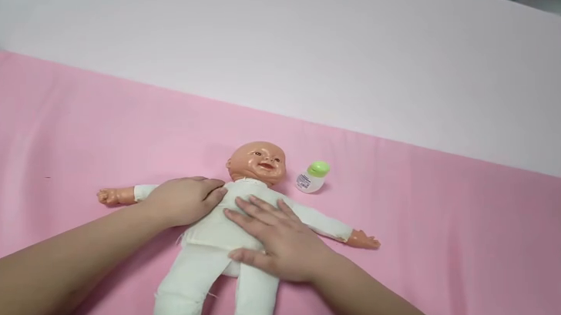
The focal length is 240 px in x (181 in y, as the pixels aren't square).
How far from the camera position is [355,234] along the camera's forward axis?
45.6 centimetres

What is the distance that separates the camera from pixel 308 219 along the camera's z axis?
443mm

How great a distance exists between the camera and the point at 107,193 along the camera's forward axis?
0.365 meters

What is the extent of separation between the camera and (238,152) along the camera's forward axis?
18.56 inches

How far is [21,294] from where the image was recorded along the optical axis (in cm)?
19.1

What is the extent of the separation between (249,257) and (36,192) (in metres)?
0.387

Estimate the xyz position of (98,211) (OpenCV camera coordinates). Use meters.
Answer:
(-0.298, 0.116, 0.354)

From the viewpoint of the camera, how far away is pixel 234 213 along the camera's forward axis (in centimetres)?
34.7

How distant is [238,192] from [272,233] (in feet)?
0.411

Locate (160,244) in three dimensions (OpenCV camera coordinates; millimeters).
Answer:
(-189, 180, 343)

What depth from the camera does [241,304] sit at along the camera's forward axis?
0.261m

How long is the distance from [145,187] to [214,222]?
0.147 metres

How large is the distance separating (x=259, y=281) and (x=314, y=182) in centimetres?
29.0

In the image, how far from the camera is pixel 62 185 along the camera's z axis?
38.1cm

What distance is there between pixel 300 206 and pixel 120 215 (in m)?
0.308

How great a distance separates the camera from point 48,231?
304mm

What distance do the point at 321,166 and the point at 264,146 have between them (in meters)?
0.131

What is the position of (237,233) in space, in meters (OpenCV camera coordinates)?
(-0.063, 0.147, 0.332)
